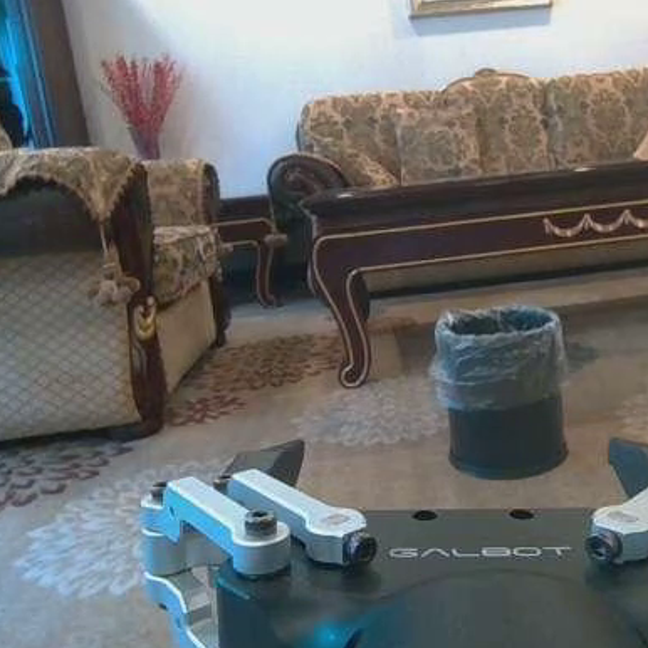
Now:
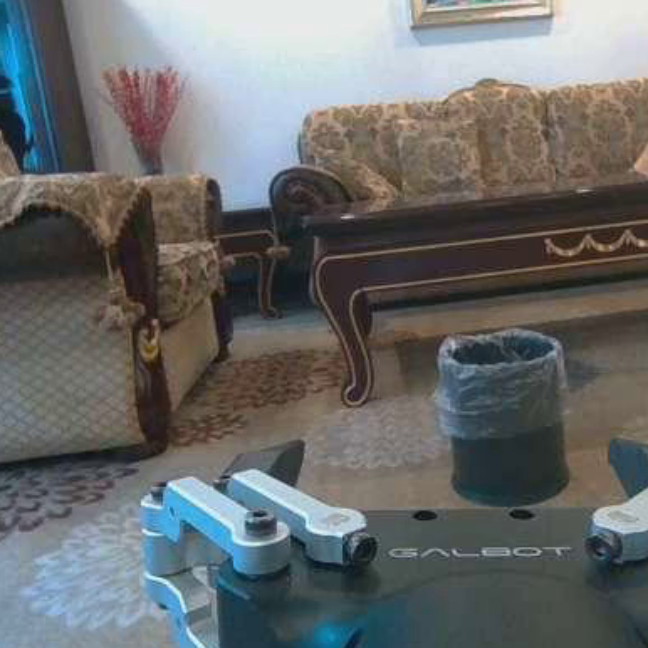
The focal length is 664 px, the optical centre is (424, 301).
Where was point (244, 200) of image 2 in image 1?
[242, 188]
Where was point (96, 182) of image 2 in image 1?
[90, 156]
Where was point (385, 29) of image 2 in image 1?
[384, 19]
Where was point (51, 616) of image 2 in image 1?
[43, 586]
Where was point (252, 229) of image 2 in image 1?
[250, 216]
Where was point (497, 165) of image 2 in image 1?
[496, 154]
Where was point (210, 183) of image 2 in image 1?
[208, 168]
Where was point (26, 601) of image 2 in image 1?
[18, 572]
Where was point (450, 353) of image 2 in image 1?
[447, 325]
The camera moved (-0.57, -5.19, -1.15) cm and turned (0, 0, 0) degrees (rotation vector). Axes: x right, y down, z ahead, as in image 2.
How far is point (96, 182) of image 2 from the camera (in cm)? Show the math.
Match in image 1: (90, 156)
Lens distortion: small
Without the rotation = (90, 156) rotated by (0, 0, 0) degrees = (90, 156)
Disparity in y = 156 - 182 = -26 px
Pixels from centre = 156 - 301 = -145 px
Depth = (focal length · move down - pixels from centre · move ahead) / disparity = (664 · (-5.19) - (-145) · (-1.15)) / (-26) = (-3446.16 - 166.75) / (-26) = -3612.91 / (-26) = 139.0 cm
